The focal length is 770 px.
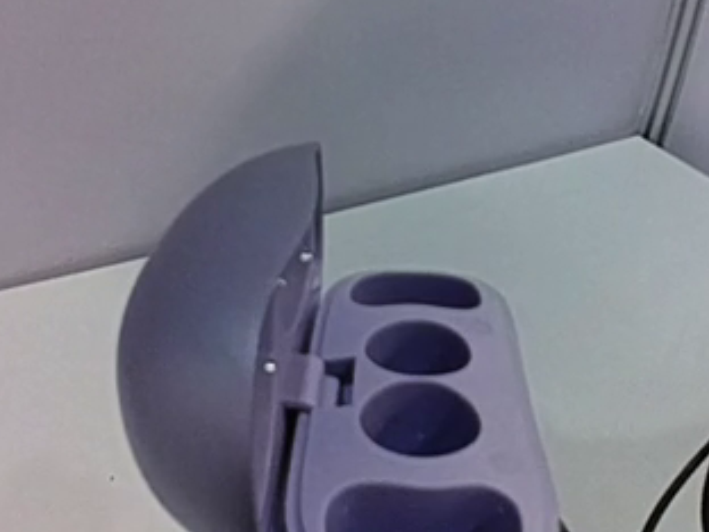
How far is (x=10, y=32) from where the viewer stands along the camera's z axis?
1.543 feet

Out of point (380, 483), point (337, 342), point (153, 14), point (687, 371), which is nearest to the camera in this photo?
point (380, 483)

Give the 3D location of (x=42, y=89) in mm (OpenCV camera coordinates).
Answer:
(-223, -118, 507)

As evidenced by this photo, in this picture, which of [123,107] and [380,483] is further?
[123,107]

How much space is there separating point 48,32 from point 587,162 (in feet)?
2.04

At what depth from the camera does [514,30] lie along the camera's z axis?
737mm

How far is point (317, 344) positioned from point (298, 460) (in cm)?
2.1

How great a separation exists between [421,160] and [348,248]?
5.61 inches

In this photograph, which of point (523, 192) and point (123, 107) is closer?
point (123, 107)

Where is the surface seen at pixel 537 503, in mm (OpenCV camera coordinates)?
(17, 23, 72)

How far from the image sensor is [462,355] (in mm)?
97

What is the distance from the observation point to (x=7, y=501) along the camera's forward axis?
1.391ft

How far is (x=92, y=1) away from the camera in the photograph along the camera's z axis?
19.31 inches

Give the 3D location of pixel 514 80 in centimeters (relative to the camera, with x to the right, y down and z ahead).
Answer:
(16.8, -19.3, 78.0)

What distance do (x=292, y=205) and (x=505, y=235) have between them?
657 mm

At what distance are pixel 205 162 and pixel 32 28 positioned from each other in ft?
0.62

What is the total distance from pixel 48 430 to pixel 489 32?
53.2 cm

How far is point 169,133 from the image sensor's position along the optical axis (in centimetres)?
58.9

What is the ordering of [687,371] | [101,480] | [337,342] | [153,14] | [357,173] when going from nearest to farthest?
[337,342]
[101,480]
[153,14]
[687,371]
[357,173]

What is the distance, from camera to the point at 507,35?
0.74 meters

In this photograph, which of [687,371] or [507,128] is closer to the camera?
[687,371]

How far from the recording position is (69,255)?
60.0 centimetres

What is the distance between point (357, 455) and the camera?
0.08 metres
